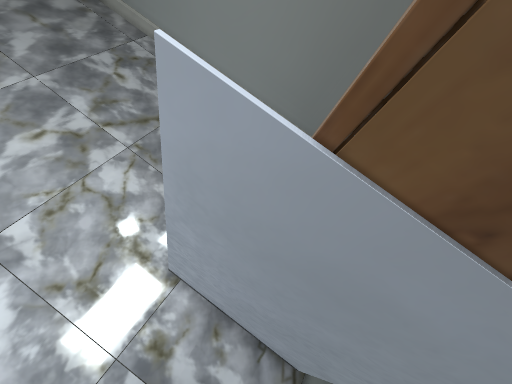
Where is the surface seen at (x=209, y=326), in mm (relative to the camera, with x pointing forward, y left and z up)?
(834, 174, -504)

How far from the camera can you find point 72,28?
132.2 centimetres

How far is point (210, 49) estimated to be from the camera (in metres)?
1.316

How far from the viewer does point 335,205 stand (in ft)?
0.592

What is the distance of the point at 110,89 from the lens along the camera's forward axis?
3.934ft

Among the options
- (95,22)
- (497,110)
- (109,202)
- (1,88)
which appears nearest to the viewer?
(497,110)

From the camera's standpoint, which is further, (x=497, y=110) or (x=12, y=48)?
(x=12, y=48)

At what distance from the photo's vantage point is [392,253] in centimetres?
18.2

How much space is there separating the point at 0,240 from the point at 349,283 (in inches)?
44.27

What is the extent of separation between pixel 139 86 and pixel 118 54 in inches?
11.12

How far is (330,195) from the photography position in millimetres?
176

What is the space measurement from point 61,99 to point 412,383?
1.590 meters

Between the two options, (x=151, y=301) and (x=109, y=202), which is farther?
(x=109, y=202)

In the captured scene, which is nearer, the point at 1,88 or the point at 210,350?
the point at 210,350

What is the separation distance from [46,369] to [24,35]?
62.94 inches

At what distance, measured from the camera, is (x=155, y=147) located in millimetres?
1116

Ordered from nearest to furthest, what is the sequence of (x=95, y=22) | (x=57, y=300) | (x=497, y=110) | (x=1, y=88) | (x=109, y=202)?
(x=497, y=110), (x=57, y=300), (x=109, y=202), (x=1, y=88), (x=95, y=22)

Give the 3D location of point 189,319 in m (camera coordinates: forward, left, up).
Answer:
(0.826, 0.247, -0.473)

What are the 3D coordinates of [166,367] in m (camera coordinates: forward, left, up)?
(0.746, 0.300, -0.588)

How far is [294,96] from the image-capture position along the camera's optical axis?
1232 mm

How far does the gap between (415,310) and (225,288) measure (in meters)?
0.450

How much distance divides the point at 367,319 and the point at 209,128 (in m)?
0.294

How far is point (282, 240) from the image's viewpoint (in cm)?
26.2
